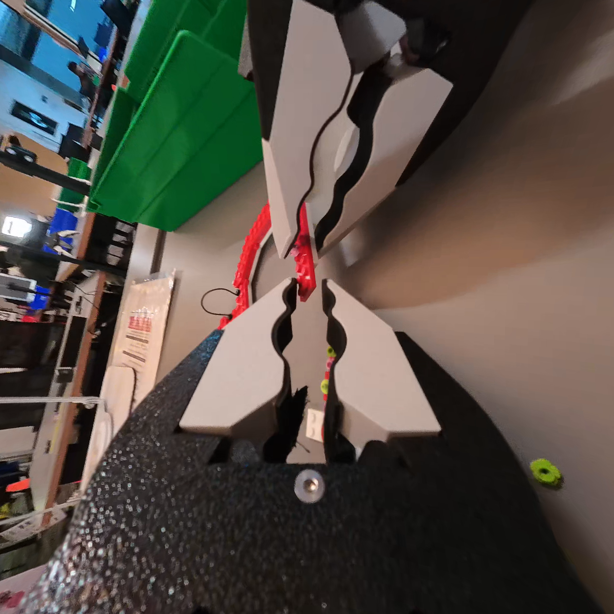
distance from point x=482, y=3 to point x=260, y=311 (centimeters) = 12.8
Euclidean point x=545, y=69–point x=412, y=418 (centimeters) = 16.5
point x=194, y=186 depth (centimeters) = 29.8
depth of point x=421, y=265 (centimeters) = 13.5
